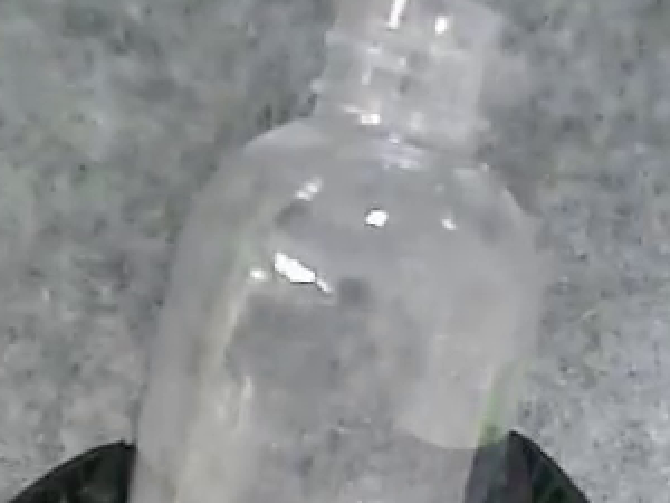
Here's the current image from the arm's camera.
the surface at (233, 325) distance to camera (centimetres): 12.4
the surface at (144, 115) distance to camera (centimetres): 12.2
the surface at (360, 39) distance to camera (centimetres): 12.5
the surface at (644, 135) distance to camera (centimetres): 13.8
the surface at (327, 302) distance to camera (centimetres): 12.4
